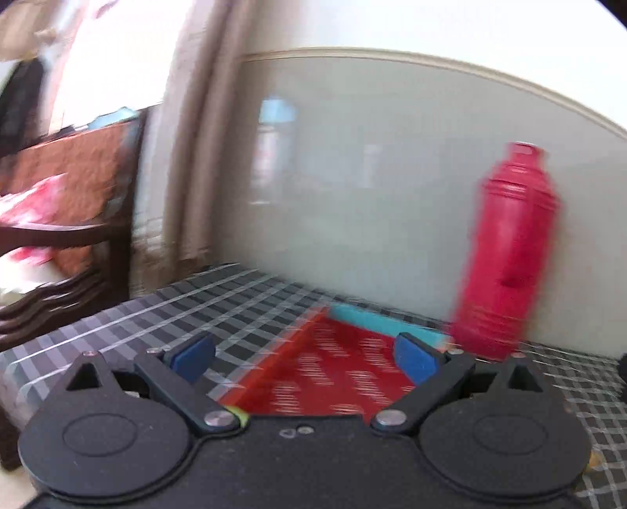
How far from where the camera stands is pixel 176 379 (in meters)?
0.07

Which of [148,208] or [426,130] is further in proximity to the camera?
[148,208]

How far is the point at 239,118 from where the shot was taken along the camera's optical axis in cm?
64.1

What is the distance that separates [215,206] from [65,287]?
1.443 feet

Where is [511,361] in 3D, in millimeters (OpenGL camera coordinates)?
(72, -34, -81)

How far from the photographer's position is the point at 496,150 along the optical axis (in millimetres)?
459

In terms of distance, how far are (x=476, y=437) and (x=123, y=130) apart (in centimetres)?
89.2

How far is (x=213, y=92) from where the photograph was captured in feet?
1.78

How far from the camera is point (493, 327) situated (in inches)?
15.24

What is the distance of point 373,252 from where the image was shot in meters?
0.58

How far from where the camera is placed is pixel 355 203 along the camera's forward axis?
1.902 feet

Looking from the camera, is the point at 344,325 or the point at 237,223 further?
the point at 237,223

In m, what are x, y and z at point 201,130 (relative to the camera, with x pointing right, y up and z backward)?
(-0.234, 0.298, -0.564)

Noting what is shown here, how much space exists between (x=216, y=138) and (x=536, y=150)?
0.64m

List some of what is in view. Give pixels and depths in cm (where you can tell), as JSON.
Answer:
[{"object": "black checked table", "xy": [129, 325], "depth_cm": 32.1}, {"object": "tall red thermos", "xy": [508, 254], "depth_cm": 35.7}, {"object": "wooden armchair", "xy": [58, 219]}, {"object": "open box", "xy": [337, 375], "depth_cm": 31.6}]

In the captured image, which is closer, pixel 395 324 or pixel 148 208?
pixel 395 324

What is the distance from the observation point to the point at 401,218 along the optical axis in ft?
1.81

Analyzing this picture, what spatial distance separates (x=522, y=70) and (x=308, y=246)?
0.65 m
